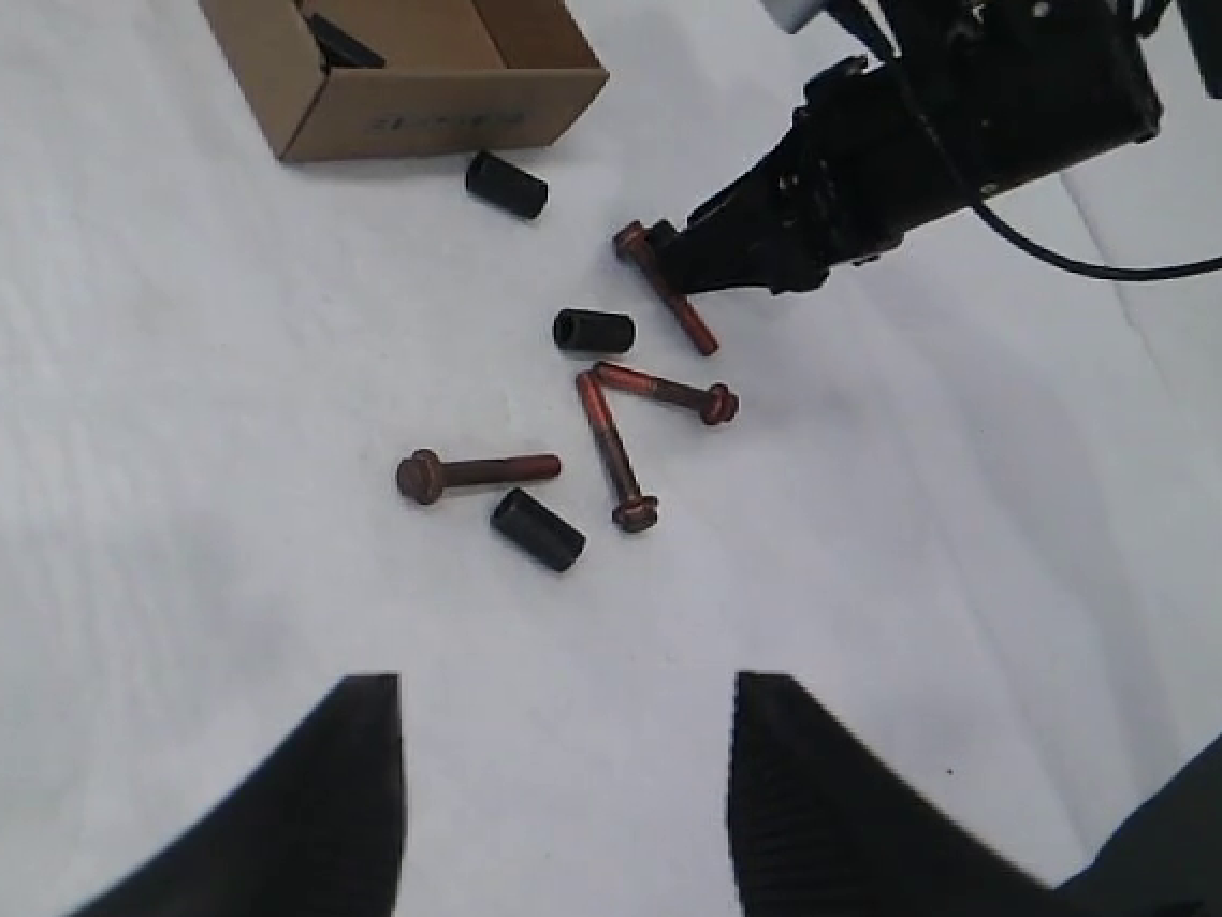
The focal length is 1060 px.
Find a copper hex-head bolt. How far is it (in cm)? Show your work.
Position in the image: (632, 245)
Edge pixels: (623, 230), (703, 355)
Size in pixels = sqrt((703 - 623)**2 + (355 - 230)**2) = 148 px
True size ~ 6.9 cm
Distance = focal length * true size / size in pixels = 1060 * 6.9 / 148 = 49.4 cm
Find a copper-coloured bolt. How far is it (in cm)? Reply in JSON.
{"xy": [714, 402], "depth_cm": 47.6}
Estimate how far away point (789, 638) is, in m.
0.458
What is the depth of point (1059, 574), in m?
0.596
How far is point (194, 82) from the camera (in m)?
0.404
